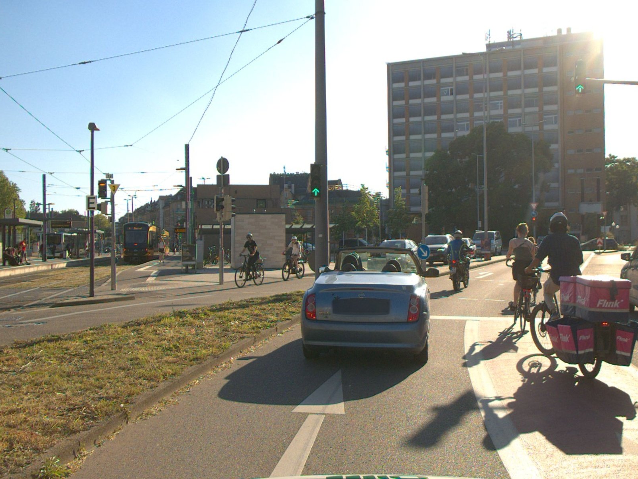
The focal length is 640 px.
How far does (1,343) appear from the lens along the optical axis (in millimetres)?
10324

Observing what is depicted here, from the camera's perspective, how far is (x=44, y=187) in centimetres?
5587

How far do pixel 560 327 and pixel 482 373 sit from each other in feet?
3.34

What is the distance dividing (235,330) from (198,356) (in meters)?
2.33

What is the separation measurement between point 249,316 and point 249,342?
2534 millimetres

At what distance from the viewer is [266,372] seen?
7572 mm

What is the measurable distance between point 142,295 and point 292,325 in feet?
32.5

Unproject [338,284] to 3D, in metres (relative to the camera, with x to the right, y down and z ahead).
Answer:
(0.24, 0.53, 7.86)

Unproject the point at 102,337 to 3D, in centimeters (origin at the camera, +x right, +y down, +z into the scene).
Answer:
(-304, 132, 919)

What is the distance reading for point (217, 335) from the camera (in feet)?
31.5

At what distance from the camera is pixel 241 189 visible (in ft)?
236

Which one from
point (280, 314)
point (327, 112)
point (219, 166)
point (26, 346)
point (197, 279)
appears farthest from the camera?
point (197, 279)

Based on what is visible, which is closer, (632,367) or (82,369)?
(82,369)

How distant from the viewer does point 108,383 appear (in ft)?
20.9

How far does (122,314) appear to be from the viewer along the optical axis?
1362 cm

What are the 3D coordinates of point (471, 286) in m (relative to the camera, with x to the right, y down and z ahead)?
(4.88, 1.45, 20.46)

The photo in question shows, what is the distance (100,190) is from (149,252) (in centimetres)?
3857

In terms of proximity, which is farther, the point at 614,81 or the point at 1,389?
the point at 614,81

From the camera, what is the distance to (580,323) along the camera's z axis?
7213 mm

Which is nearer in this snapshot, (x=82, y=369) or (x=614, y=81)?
(x=82, y=369)

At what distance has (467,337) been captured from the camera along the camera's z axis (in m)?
10.2

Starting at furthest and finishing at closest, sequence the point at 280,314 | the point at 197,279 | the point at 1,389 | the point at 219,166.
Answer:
the point at 197,279 → the point at 219,166 → the point at 280,314 → the point at 1,389

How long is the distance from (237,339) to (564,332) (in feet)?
14.6
